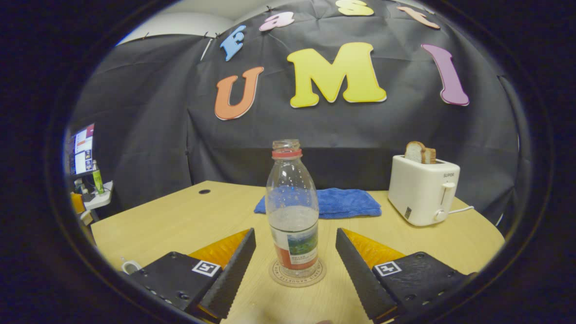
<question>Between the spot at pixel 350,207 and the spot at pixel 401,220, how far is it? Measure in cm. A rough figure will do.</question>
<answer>approx 15 centimeters</answer>
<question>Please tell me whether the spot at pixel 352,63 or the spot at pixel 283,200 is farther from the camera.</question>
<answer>The spot at pixel 352,63 sits farther back.</answer>
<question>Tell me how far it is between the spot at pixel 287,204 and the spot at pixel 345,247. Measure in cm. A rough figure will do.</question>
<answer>roughly 7 centimeters</answer>
